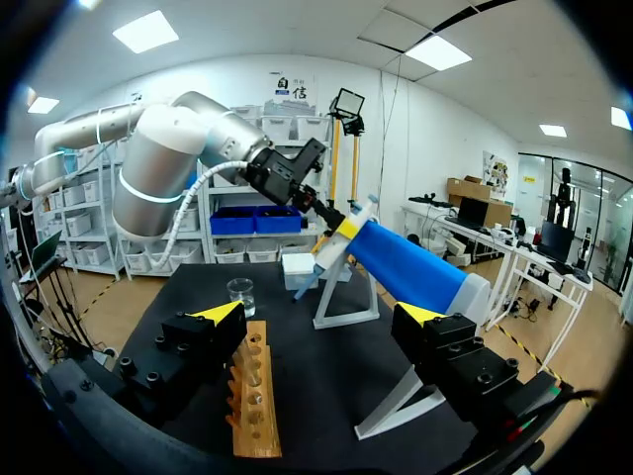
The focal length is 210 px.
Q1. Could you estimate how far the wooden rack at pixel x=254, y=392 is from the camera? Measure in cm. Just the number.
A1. 20.2

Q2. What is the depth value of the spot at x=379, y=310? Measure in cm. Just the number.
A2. 51.7

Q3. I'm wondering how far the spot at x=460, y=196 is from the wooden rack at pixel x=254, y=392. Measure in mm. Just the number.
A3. 3391

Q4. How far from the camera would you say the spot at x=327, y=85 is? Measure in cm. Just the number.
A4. 209.5

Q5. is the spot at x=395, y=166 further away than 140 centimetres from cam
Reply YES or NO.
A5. YES

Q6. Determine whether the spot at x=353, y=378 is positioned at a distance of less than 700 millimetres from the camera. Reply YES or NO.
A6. YES

